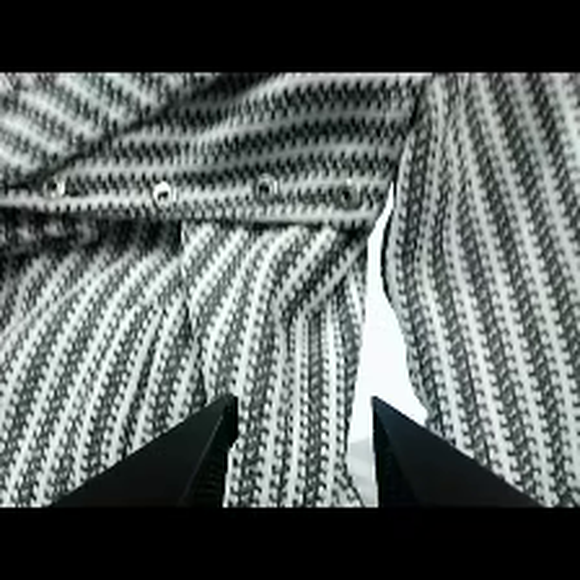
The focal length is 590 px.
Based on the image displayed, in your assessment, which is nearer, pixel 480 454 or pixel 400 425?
pixel 400 425

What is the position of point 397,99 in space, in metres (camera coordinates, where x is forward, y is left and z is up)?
(0.247, -0.060, 0.093)

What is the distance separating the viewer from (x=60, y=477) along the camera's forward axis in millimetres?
261

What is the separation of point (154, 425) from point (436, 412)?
122 millimetres

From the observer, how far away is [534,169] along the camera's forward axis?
257 millimetres

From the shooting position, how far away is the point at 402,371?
263 millimetres

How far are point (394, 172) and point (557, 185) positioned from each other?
6.9 centimetres

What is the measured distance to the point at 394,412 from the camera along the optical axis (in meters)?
0.150

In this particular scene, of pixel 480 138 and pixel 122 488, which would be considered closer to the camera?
pixel 122 488

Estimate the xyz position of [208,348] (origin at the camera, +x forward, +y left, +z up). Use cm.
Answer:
(24.7, 1.8, -1.1)

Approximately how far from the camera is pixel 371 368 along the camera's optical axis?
0.261 m

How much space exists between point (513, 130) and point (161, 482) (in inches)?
8.94

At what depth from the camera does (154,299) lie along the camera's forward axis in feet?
0.903

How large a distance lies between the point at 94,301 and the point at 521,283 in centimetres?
19.4

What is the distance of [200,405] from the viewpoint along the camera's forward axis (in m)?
0.258

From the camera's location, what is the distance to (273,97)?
0.847 feet

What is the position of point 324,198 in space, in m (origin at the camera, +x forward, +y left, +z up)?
(0.273, -0.033, 0.057)

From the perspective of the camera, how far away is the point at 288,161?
0.897ft

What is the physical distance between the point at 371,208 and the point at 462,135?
5.0cm

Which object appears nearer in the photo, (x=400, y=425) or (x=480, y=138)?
(x=400, y=425)

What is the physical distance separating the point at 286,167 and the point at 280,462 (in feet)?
0.438
